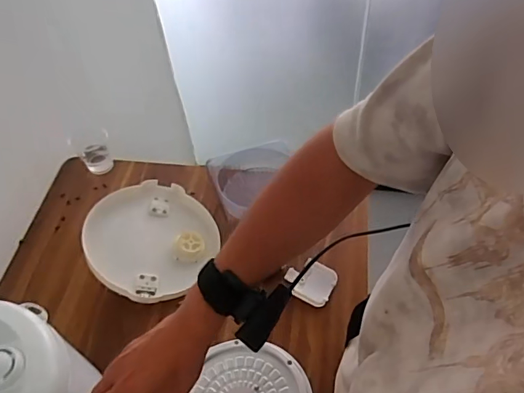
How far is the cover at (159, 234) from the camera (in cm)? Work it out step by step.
Edge pixels: (80, 239), (221, 240)
Physical size ≈ 23.2 cm
Size in pixels = √((221 - 80)² + (240 - 239)²) = 141 px
Focal length ≈ 440 px
Distance = focal length × physical size / size in pixels = 440 × 23.2 / 141 = 72.4 cm
